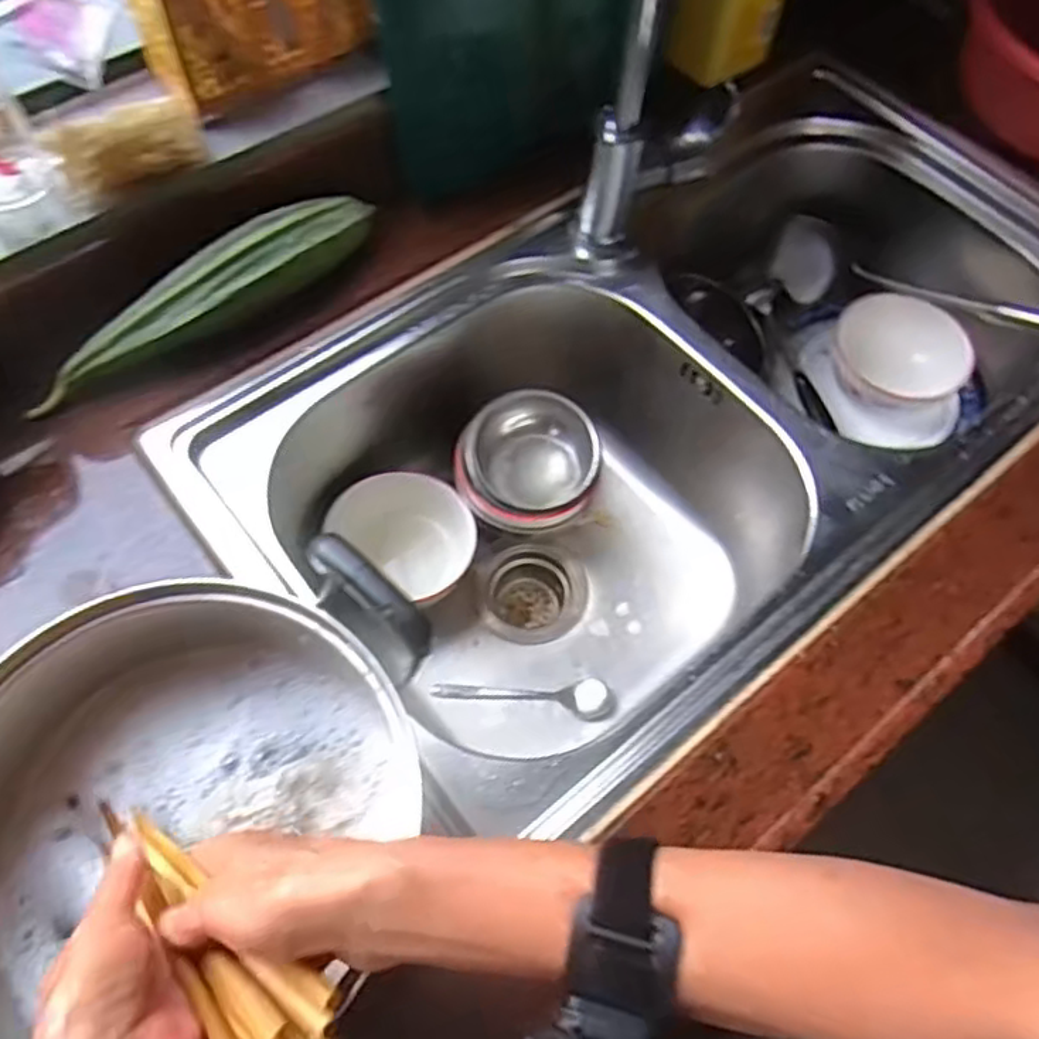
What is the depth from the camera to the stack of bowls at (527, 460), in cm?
77.2
